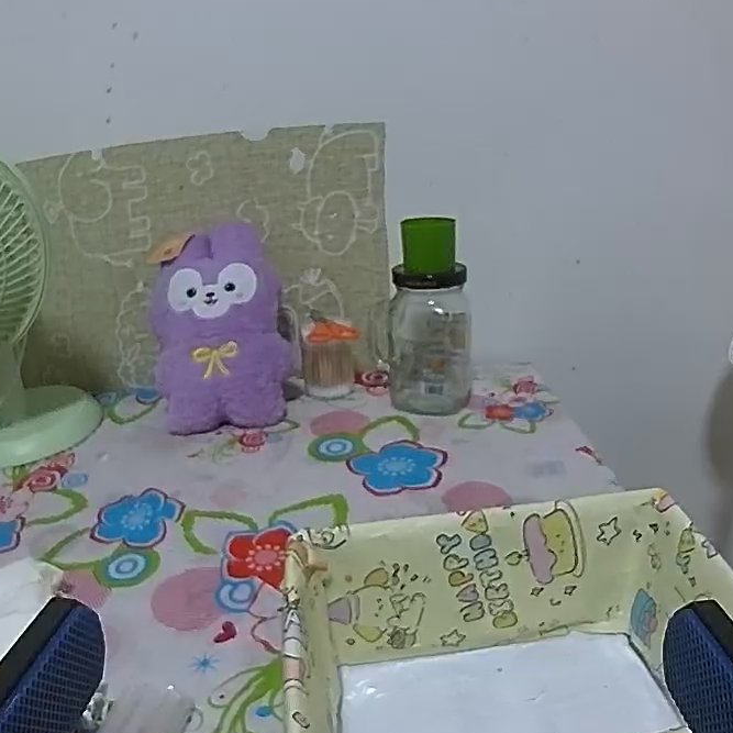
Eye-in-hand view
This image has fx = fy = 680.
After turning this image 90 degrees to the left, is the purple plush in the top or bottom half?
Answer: bottom
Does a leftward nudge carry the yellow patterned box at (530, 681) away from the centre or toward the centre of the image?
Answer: toward the centre
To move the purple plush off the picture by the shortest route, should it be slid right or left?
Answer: left
